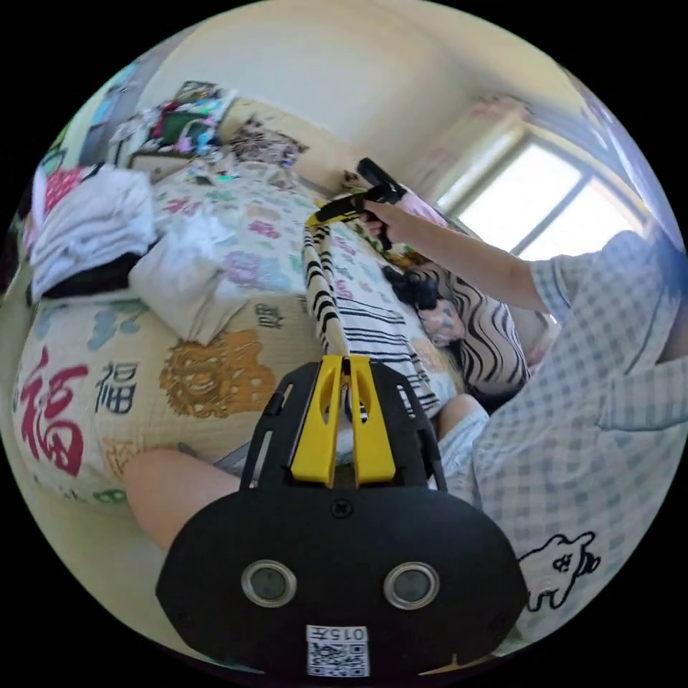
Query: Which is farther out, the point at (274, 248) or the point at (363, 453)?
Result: the point at (274, 248)
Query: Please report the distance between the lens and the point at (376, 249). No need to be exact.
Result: approximately 125 centimeters
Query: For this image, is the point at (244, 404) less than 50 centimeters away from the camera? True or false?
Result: true
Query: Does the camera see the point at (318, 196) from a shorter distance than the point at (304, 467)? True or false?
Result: false
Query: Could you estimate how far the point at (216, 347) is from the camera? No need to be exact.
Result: approximately 32 centimeters
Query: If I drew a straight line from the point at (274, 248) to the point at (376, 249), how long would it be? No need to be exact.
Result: approximately 87 centimeters
